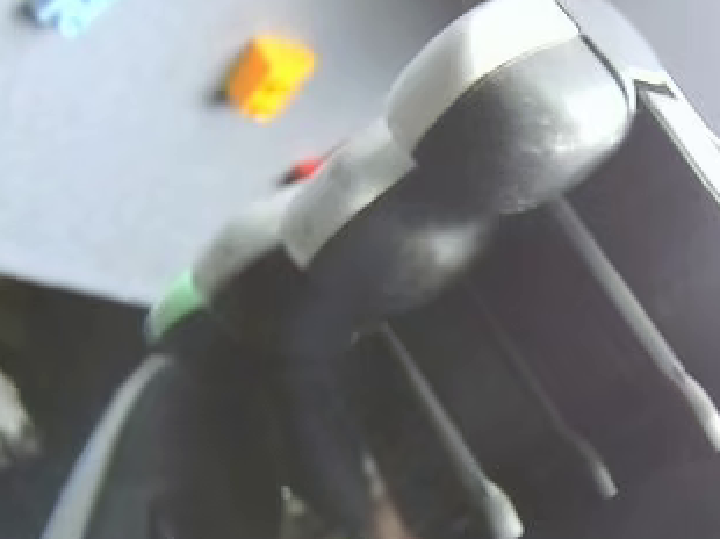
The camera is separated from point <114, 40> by 14.0 inches.
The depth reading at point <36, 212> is 16.8 inches.
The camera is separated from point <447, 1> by 16.7 inches.
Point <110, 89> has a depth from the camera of 14.8 inches.
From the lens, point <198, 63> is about 15.2 inches away.
